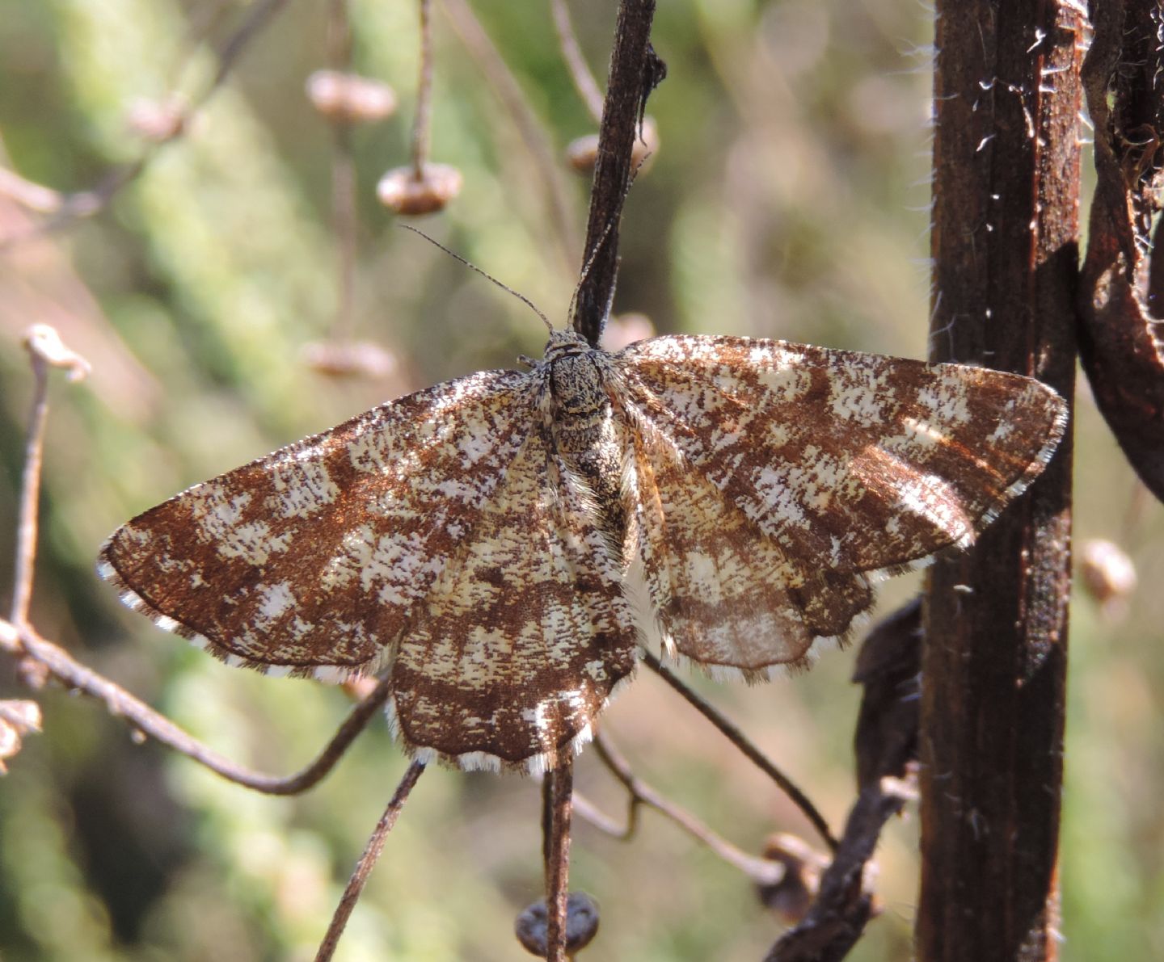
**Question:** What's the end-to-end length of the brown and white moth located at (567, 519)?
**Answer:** 2.8 centimeters

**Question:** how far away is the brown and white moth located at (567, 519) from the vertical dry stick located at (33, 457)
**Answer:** 1.6 centimeters

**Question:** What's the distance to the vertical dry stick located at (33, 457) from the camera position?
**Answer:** 4.7 centimeters

